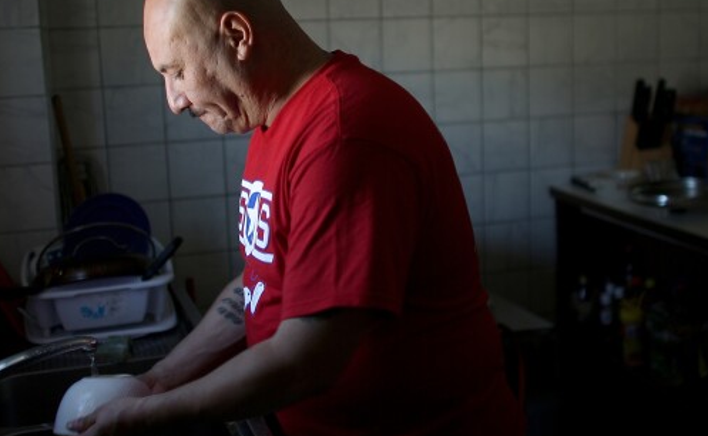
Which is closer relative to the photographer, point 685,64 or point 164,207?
point 164,207

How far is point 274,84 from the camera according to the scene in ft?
3.72

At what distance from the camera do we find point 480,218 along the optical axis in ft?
9.51

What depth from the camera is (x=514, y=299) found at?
3024 millimetres

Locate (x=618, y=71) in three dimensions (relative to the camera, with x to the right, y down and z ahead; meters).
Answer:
(0.94, -0.52, 2.96)

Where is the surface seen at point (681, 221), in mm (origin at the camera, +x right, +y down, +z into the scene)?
(915, 9, 2363)

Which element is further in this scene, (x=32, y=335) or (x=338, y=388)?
(x=32, y=335)

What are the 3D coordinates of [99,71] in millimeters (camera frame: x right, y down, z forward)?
(-746, -426, 2428)

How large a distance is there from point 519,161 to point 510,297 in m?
0.49

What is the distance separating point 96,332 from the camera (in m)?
1.74

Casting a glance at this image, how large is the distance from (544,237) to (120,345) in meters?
1.82

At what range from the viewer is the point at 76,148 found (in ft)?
8.05

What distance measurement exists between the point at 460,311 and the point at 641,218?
56.7 inches

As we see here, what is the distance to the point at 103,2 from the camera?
2.39m

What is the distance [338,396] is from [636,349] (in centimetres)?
173

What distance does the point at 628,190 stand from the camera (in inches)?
107

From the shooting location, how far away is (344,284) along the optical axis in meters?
0.94

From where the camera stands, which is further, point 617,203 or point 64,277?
point 617,203

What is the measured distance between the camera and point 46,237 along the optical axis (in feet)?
7.08

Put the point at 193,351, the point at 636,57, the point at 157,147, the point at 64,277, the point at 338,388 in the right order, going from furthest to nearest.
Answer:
the point at 636,57 → the point at 157,147 → the point at 64,277 → the point at 193,351 → the point at 338,388

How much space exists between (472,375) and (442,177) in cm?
30

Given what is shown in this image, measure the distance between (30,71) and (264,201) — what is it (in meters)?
1.20

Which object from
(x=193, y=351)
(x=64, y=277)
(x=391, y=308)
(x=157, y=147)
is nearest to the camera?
(x=391, y=308)
